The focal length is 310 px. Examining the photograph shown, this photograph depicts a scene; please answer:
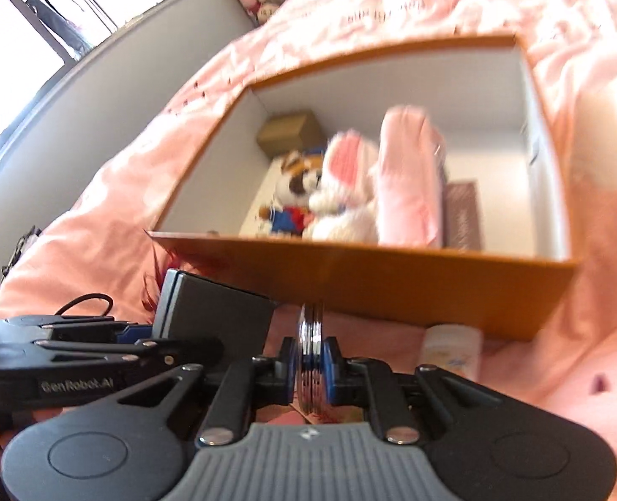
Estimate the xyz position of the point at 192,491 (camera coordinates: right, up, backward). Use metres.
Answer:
(-0.018, -0.037, -0.036)

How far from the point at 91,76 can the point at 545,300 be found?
179.5 centimetres

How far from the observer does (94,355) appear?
11.8 cm

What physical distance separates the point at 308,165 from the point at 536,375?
268 mm

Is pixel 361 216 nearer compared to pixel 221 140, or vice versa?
pixel 361 216

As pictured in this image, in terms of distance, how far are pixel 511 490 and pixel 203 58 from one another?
7.051 feet

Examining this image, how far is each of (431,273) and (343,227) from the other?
9.3cm

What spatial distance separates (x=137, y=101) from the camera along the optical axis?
1.364 m

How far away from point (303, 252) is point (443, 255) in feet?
0.233

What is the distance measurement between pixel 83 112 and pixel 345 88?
148.1 centimetres

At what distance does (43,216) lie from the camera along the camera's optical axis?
1.061 meters

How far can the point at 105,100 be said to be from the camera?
121.5 centimetres

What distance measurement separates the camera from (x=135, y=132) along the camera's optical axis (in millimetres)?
1404

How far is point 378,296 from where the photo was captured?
0.192m

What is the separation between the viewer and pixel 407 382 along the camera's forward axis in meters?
0.083

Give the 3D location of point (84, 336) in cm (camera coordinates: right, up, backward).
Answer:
(-15.1, -5.5, -16.8)

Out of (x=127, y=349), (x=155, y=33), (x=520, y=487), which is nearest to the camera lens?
(x=520, y=487)

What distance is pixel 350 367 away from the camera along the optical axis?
3.77 inches

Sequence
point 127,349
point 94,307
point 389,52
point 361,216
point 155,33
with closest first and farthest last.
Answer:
1. point 127,349
2. point 361,216
3. point 389,52
4. point 94,307
5. point 155,33

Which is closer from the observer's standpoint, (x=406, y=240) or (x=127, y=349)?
(x=127, y=349)

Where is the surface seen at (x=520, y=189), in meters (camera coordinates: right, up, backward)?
(0.194, 0.059, -0.240)

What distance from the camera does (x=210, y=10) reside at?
5.163 feet

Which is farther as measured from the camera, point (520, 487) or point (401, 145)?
point (401, 145)
